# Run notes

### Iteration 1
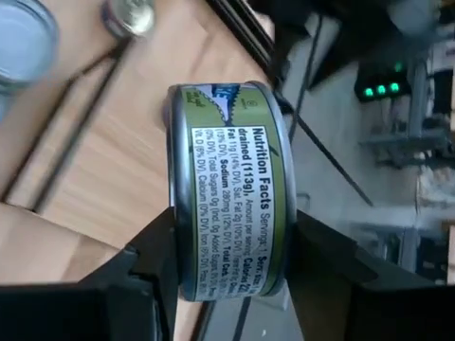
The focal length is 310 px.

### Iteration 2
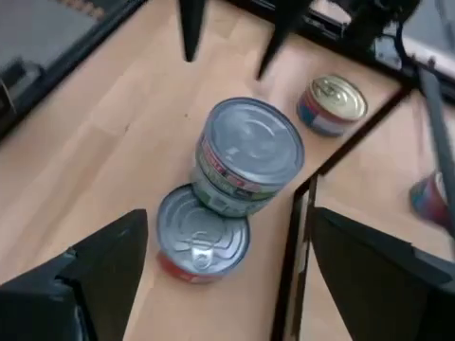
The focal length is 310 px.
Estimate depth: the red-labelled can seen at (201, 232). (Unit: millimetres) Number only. 266
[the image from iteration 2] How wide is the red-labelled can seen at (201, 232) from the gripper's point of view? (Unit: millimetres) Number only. 80
